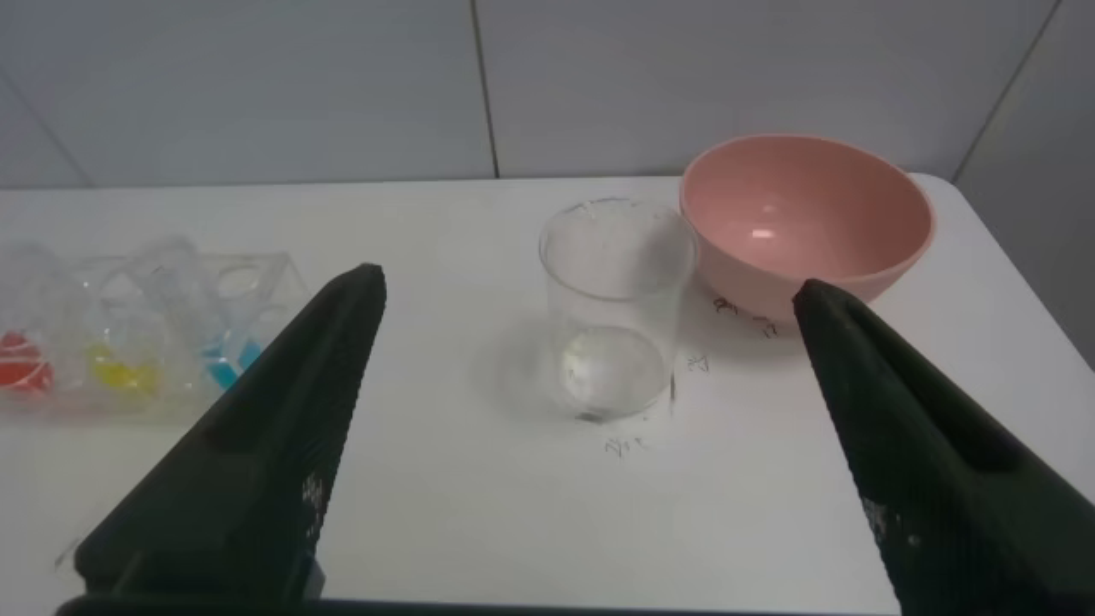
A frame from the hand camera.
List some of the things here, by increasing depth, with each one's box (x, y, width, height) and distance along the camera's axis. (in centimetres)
1. clear plastic cup: [539, 198, 159, 221]; 31.2 cm
2. pink bowl: [679, 135, 255, 188]; 40.4 cm

